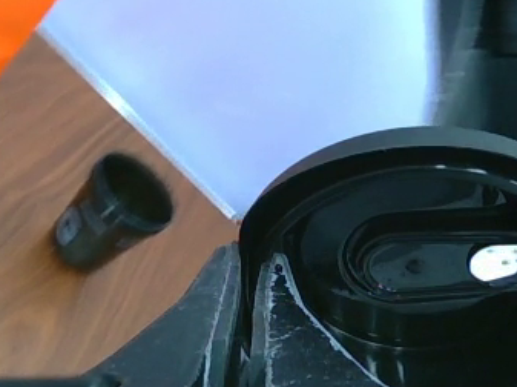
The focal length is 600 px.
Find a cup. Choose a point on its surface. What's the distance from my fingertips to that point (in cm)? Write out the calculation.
Where the fingertips would meet: pixel (251, 262), depth ≈ 14.8 cm
Cup: pixel (98, 226), depth ≈ 53.3 cm
Ahead = object depth - fingertip depth = 53.3 - 14.8 = 38.5 cm
Right of the fingertips ≈ -15.8 cm
Down from the fingertips ≈ 3.2 cm
Distance = √(ahead² + right² + down²) = √(38.5² + (-15.8)² + 3.2²) = 41.7 cm
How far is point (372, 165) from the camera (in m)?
0.12
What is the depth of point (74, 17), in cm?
84.4
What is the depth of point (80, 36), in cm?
85.3
